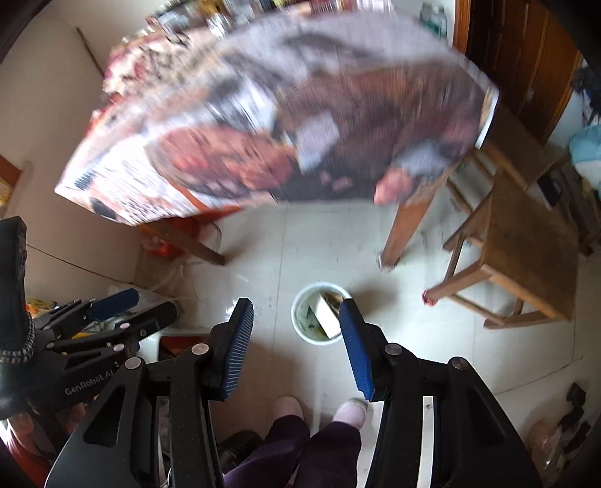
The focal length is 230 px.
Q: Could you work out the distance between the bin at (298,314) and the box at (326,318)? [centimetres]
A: ~8.6 cm
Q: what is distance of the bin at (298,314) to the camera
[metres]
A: ~0.678 m
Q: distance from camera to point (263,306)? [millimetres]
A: ~850 mm
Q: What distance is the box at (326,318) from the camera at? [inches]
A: ~26.1 in
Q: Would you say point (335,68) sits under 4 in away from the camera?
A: no
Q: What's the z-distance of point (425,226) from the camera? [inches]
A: ~31.5 in
